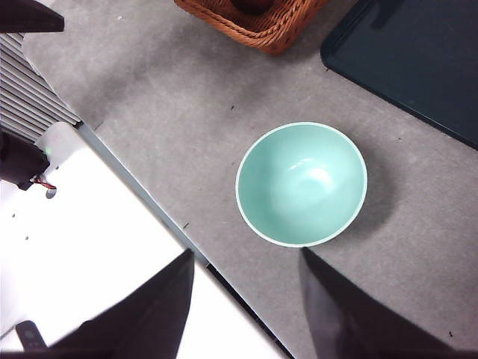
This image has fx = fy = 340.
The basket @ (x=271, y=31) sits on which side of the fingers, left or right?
For the basket, it's right.
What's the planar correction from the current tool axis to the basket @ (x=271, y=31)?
Go 1.1 inches right and 3.5 inches up.
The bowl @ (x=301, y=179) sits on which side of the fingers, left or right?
For the bowl, it's right.
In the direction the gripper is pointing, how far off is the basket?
11.6 inches in the pointing direction.
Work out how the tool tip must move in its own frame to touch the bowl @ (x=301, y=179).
It's 2.4 inches right, 2.4 inches down and 9.2 inches forward.
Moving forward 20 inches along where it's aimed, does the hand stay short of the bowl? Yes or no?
no
